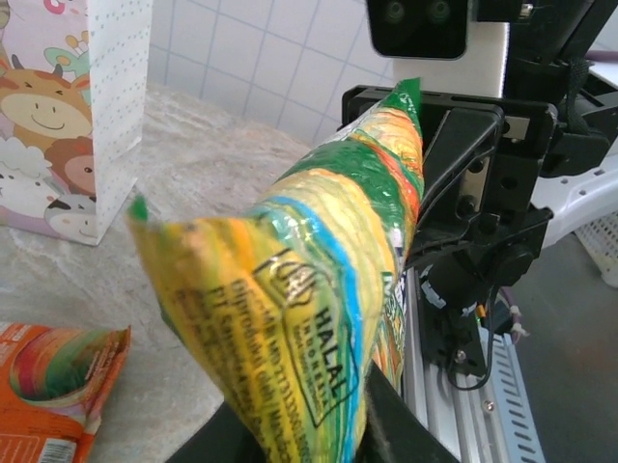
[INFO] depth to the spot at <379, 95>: 186mm
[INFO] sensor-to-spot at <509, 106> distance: 166mm
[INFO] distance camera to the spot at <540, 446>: 350mm
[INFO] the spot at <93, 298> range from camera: 307mm
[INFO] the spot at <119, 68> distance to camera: 287mm
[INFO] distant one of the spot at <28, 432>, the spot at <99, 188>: the spot at <99, 188>
